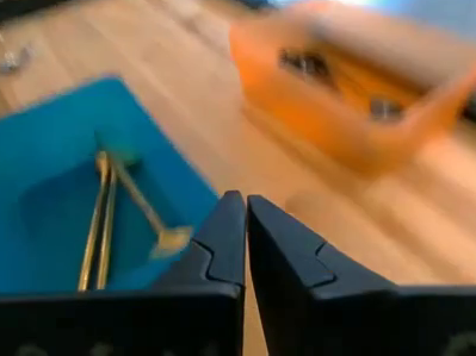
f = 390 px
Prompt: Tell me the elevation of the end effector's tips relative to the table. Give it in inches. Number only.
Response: 5.9

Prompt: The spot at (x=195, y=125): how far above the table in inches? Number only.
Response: 0.0

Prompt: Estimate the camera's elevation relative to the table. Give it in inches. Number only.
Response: 9.4

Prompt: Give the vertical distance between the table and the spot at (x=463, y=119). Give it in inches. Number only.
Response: 0.0

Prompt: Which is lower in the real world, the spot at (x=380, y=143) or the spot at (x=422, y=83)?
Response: spot at (x=422, y=83)

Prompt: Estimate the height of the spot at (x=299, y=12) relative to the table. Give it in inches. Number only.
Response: 2.0

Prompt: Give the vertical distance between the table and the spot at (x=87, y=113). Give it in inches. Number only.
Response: 1.8

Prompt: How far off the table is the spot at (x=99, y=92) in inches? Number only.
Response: 2.3

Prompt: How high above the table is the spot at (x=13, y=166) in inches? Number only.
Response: 1.2

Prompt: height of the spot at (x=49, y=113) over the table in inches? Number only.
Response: 2.3

